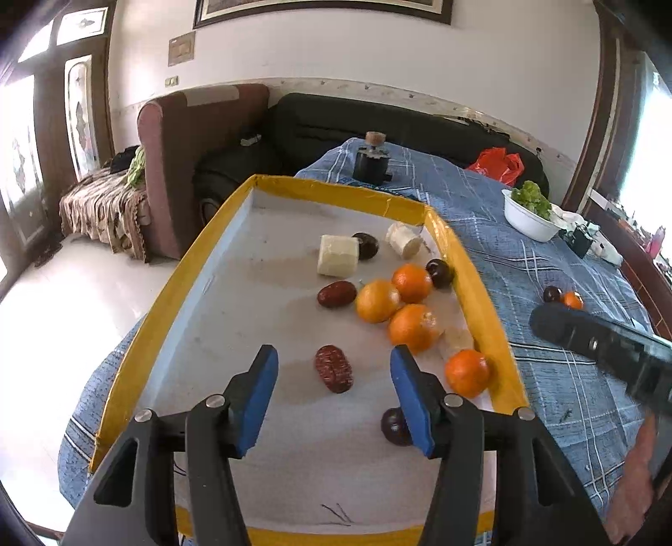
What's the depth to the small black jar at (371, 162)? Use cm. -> Close to 40.4 cm.
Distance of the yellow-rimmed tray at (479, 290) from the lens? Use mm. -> Maybe 198 mm.
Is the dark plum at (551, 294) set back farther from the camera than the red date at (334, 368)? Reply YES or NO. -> YES.
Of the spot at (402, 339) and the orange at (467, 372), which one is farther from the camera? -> The spot at (402, 339), it's more distant.
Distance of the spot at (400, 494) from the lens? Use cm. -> Estimated at 10.7 cm.
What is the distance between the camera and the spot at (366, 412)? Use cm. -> I'd say 14.5 cm.
